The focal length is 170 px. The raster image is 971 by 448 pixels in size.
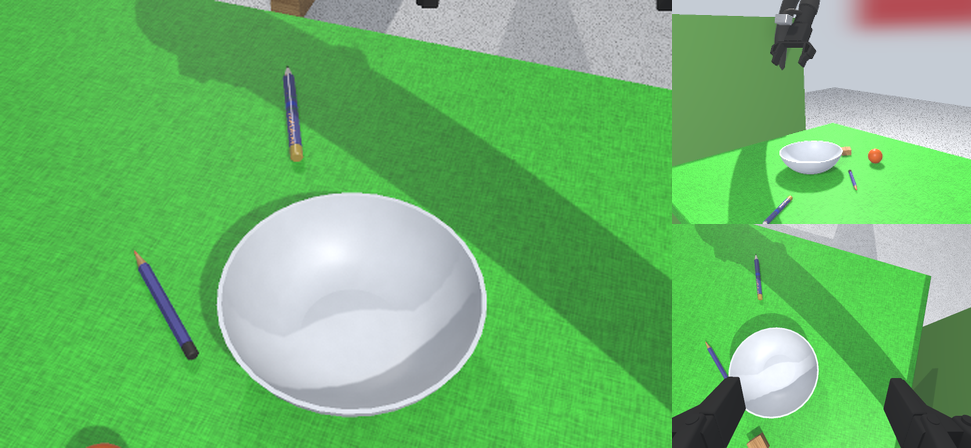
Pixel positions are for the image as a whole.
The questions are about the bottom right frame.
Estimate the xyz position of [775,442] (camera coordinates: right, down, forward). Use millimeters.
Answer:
(-99, 225, 355)

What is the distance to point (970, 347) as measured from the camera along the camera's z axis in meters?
0.508

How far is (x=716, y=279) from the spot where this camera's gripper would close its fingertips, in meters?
0.453

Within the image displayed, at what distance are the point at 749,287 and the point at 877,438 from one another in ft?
1.534

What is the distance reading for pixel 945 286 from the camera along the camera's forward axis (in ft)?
4.352

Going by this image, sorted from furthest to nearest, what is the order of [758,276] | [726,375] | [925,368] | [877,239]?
[877,239] → [925,368] → [758,276] → [726,375]

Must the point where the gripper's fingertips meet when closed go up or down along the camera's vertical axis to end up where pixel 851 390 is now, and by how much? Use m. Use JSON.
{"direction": "down", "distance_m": 0.090}

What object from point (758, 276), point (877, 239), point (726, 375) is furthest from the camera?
point (877, 239)

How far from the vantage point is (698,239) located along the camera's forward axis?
1.460 ft

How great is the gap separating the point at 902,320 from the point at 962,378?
0.285m

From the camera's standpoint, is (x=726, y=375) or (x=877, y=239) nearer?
(x=726, y=375)

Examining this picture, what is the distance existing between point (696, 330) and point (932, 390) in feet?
2.493

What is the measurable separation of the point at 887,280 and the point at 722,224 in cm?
47.2

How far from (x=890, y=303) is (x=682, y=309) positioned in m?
0.516

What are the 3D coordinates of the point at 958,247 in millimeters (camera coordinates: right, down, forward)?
(1152, -746, 1409)

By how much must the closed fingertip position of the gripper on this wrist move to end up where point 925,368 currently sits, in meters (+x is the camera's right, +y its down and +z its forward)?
(0.429, 0.098, 0.583)

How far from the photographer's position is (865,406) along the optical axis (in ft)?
1.238

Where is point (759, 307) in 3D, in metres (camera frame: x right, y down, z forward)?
(-0.153, -0.070, 0.414)

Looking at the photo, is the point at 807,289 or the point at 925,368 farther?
the point at 925,368

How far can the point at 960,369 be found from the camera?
1.698 feet

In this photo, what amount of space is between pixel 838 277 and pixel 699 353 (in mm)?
382

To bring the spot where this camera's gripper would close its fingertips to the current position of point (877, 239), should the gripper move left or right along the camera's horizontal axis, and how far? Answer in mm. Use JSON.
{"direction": "right", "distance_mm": 472}

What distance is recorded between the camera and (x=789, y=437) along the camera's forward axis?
0.358 meters

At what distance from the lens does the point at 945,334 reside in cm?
62.8

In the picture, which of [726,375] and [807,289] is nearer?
[726,375]

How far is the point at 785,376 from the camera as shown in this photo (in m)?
0.379

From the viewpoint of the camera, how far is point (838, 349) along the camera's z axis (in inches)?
15.81
